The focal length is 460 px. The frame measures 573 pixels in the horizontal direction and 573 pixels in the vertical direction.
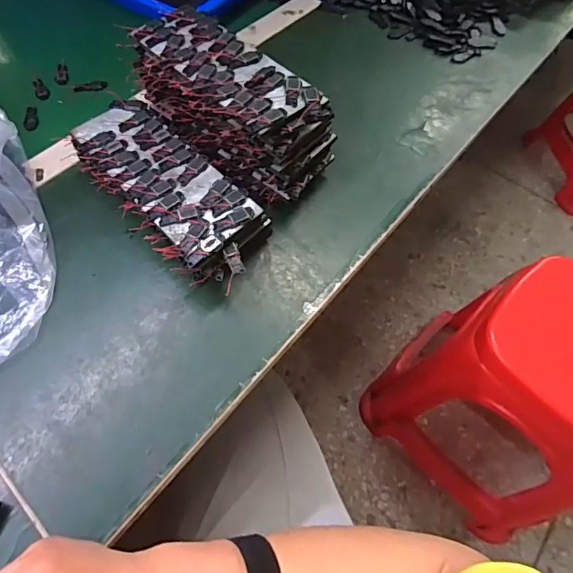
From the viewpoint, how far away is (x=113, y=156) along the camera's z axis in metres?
0.410

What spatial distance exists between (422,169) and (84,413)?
1.350ft

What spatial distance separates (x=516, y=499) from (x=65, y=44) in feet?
3.618

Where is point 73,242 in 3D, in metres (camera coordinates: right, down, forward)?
(-0.204, -0.042, 0.415)

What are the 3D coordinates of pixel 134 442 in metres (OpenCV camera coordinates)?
(-0.115, 0.114, 0.351)

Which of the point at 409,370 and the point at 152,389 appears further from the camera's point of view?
the point at 409,370

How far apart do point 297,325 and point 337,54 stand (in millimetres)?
414

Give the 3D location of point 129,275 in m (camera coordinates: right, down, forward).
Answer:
(-0.147, -0.010, 0.414)

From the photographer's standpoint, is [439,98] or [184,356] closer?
[184,356]

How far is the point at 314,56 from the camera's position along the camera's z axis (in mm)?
608

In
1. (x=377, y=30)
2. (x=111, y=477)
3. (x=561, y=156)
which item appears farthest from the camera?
(x=561, y=156)

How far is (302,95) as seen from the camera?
402 millimetres

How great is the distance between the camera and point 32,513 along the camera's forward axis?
0.323 m

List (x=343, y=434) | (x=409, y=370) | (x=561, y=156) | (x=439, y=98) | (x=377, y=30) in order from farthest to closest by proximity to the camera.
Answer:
(x=561, y=156) > (x=343, y=434) > (x=409, y=370) > (x=377, y=30) > (x=439, y=98)

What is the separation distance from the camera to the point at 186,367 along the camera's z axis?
382mm

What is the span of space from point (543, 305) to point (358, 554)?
62.7 centimetres

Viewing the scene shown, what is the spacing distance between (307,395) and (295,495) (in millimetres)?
636

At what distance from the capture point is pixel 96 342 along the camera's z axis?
37.8 centimetres

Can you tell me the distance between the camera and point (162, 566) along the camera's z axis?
29.9 cm

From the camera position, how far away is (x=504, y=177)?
1539 mm

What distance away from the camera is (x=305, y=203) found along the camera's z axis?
0.477 metres

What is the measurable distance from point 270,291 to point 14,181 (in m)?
0.250

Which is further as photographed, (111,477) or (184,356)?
(184,356)
